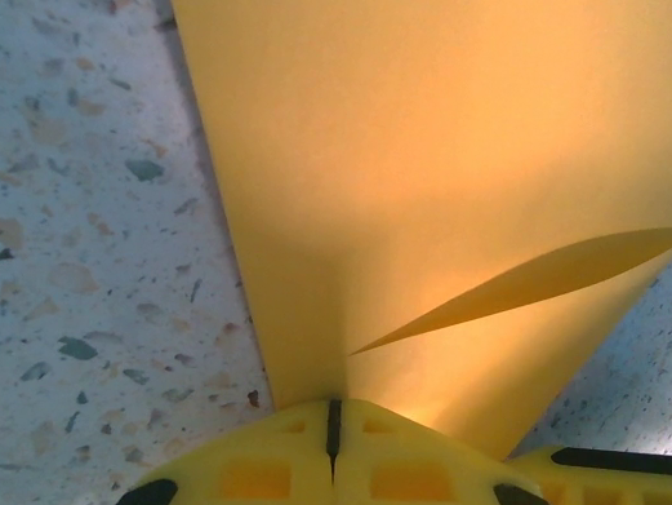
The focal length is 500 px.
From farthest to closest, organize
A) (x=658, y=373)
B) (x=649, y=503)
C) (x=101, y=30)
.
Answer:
(x=658, y=373)
(x=649, y=503)
(x=101, y=30)

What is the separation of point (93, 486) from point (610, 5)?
0.116m

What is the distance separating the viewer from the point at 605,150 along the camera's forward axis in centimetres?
9.9

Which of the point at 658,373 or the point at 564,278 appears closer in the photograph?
the point at 564,278

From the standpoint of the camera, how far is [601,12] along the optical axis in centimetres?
8.5

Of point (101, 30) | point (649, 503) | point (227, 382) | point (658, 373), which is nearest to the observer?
point (101, 30)

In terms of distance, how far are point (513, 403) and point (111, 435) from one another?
85 mm

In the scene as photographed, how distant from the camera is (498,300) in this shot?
0.101m

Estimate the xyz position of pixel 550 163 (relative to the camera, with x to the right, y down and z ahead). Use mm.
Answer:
(40, -17, 94)

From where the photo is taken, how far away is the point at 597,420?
0.140m

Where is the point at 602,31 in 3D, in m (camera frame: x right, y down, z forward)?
(0.047, -0.039, 0.087)

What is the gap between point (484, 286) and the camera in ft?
0.322

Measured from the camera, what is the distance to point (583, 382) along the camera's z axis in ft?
0.424

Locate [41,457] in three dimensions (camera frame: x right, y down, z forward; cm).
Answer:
(-4.2, 3.0, 7.2)

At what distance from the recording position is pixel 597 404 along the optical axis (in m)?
0.136

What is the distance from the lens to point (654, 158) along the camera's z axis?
108mm

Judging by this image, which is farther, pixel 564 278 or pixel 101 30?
pixel 564 278

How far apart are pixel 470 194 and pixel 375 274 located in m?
0.022

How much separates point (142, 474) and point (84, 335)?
2.8 cm

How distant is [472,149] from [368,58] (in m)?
0.025

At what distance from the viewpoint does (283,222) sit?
0.240 feet

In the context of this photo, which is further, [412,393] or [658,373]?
[658,373]
